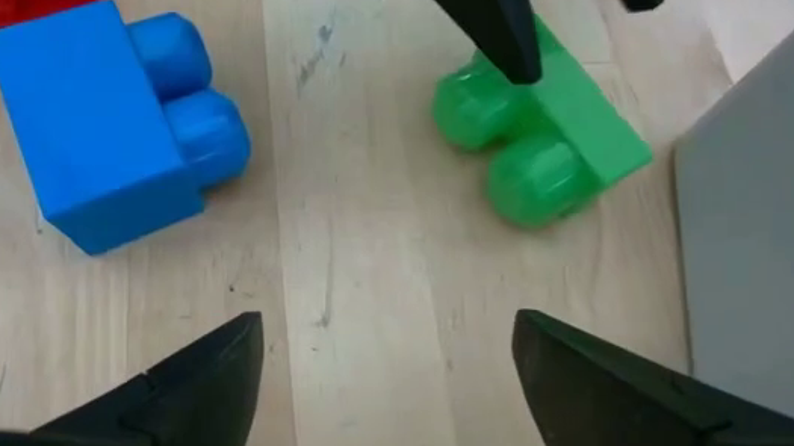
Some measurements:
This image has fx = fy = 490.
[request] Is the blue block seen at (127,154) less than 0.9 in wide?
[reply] No.
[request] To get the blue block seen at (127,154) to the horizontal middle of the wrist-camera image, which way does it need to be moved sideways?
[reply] Right.
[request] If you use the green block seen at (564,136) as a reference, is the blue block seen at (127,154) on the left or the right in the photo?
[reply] Left.
